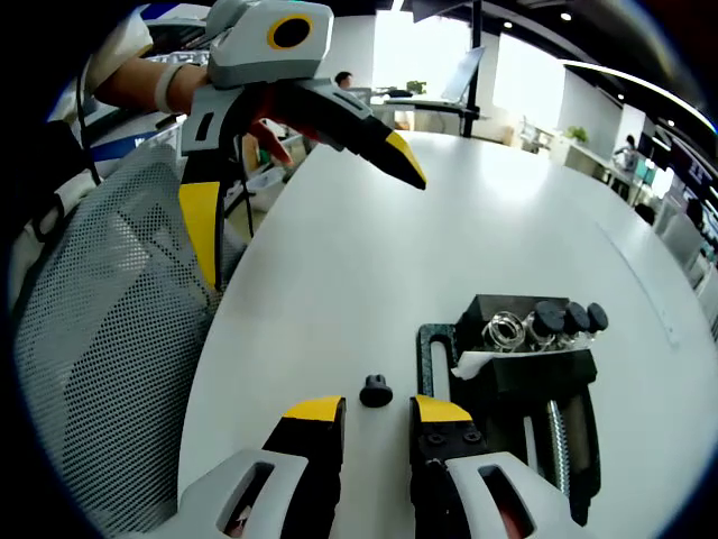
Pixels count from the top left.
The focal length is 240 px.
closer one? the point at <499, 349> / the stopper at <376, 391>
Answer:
the point at <499, 349>
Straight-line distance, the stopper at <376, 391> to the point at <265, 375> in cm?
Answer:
roughly 7.5 centimetres
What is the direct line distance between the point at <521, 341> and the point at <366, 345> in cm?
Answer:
roughly 9.8 centimetres
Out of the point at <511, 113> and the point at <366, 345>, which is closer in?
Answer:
the point at <366, 345>
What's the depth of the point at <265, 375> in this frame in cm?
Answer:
roughly 14.0 centimetres
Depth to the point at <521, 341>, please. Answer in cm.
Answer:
roughly 10.2 centimetres
